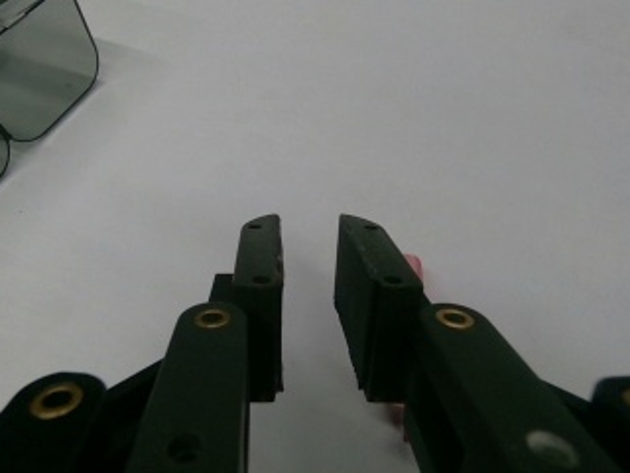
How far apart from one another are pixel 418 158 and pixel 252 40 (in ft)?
0.35

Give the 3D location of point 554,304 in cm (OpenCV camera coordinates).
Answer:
(7.5, 2.1, 14.3)

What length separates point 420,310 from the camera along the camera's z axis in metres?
0.08

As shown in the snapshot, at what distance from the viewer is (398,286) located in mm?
76

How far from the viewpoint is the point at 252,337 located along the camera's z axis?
0.08 m

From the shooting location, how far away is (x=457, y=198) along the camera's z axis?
0.540ft

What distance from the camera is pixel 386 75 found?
202 mm

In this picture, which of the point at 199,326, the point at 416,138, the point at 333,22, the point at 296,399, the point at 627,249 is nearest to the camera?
the point at 199,326

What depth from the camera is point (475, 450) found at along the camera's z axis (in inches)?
2.07

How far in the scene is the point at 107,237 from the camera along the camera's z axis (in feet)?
0.50

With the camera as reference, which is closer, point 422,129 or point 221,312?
point 221,312

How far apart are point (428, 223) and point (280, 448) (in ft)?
0.30

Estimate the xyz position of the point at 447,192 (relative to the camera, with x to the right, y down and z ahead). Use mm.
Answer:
(49, -17, 166)

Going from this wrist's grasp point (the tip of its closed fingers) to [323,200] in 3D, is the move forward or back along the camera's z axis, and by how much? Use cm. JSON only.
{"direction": "forward", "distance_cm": 5.0}

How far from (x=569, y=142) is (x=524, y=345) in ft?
0.30

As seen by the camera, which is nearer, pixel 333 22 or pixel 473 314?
pixel 473 314

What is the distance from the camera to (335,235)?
15.5cm

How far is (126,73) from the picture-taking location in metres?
0.20

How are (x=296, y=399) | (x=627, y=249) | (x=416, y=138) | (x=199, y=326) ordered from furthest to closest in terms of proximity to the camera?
(x=416, y=138)
(x=627, y=249)
(x=296, y=399)
(x=199, y=326)

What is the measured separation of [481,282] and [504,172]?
0.166 ft

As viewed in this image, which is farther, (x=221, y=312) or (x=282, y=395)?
(x=282, y=395)

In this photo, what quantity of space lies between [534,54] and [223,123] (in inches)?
5.89

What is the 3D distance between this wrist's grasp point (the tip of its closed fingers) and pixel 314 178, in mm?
63

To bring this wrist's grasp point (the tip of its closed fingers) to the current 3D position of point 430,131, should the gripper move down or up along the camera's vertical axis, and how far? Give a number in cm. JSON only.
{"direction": "up", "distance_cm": 5.0}

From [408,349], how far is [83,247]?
125mm

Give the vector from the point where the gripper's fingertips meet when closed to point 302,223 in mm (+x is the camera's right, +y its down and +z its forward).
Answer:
(-3, -11, 45)

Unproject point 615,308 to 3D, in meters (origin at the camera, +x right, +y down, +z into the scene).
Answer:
(0.093, 0.022, 0.142)
